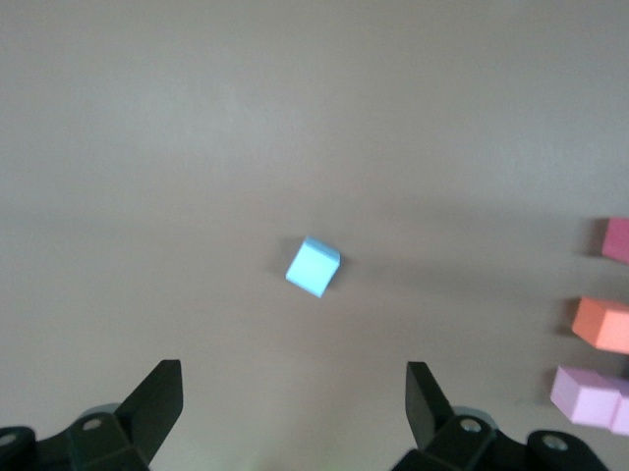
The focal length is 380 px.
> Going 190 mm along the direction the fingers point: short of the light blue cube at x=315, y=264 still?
yes
